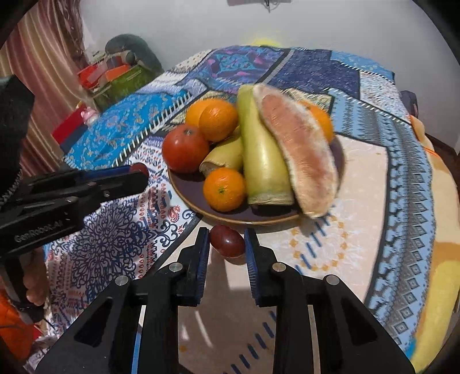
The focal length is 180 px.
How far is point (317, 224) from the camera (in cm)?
13.3
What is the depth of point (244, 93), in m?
0.143
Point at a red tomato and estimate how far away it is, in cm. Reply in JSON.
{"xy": [186, 148], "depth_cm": 15.2}
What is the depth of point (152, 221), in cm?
16.7
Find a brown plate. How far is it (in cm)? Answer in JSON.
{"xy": [187, 186], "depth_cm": 16.7}
